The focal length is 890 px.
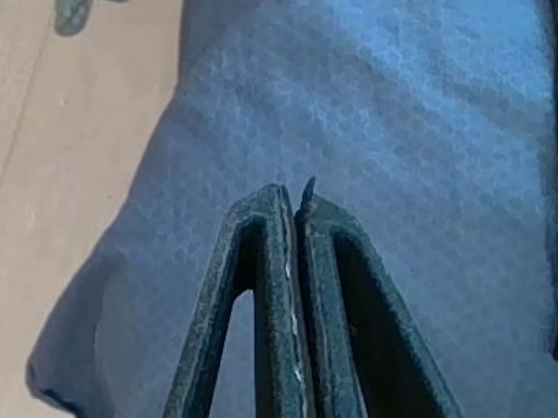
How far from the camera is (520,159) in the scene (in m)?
0.399

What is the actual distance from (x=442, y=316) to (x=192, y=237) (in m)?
0.117

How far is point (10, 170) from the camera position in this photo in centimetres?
123.0

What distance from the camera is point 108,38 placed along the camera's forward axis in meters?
1.352

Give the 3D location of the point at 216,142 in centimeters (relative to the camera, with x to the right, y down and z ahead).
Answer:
(-3.0, -3.1, 42.5)

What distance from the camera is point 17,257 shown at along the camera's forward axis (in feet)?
3.806

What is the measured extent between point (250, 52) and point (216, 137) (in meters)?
0.047

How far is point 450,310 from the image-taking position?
387mm

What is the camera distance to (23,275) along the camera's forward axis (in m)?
1.149

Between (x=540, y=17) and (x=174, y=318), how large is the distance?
224mm

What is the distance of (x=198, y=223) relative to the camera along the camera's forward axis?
0.412m

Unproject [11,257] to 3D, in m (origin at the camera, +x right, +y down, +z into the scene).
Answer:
(-0.356, 0.065, 1.160)

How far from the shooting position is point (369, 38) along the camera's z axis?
1.399 feet

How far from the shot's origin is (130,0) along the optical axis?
4.567 ft

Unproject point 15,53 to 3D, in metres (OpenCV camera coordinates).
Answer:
(-0.400, -0.234, 1.335)
